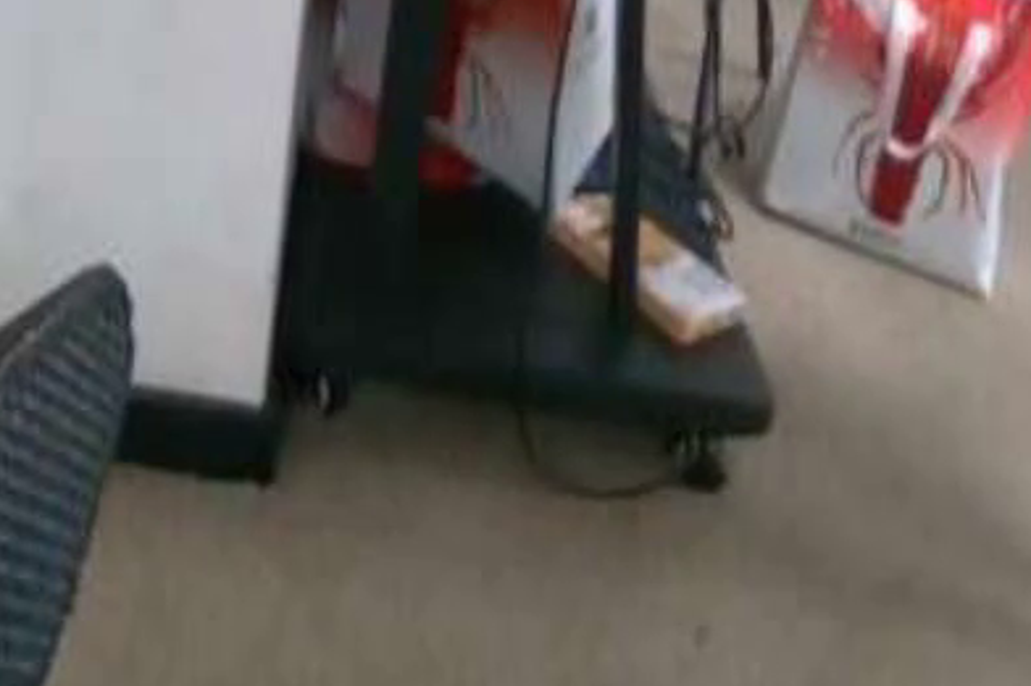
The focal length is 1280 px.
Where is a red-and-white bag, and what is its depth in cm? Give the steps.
Pixel: (935, 40)
Opposite edges: (793, 52), (1025, 128)
Size in the image = √((1025 - 793)² + (128 - 52)²) = 244 px
True size ≈ 26.7 cm
Depth = focal length · true size / size in the image = 1280 · 26.7 / 244 = 140.1 cm
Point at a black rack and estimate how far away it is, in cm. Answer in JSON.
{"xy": [443, 290], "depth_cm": 105.2}
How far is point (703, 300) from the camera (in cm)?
109.8
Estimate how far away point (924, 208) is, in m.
1.473
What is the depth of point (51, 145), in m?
0.838
